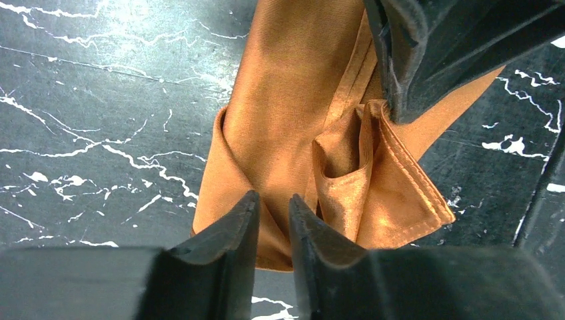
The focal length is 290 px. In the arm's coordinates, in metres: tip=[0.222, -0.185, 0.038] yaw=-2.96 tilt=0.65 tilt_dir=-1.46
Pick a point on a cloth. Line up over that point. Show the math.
Cloth: at (308, 141)
Where the gripper would land: (271, 188)
Offset right in the picture ≈ 0.021 m
Offset up in the picture ≈ 0.026 m
Picture right, in the arm's axes = (cos(yaw), sin(yaw)) = (cos(-2.96), sin(-2.96)) = (-0.984, -0.181)
Picture up, in the arm's axes = (-sin(yaw), cos(yaw)) = (0.181, -0.984)
Move = offset right * picture right + offset up * picture up = 0.021 * (-0.984, -0.181) + 0.026 * (0.181, -0.984) = (-0.016, -0.029) m
Target = tip + move = (0.222, -0.185) + (-0.016, -0.029) = (0.206, -0.214) m
Distance to move = sqrt((-0.016)^2 + (-0.029)^2) = 0.033 m
Already lined up (within 0.02 m)? 0.033 >= 0.02, so no
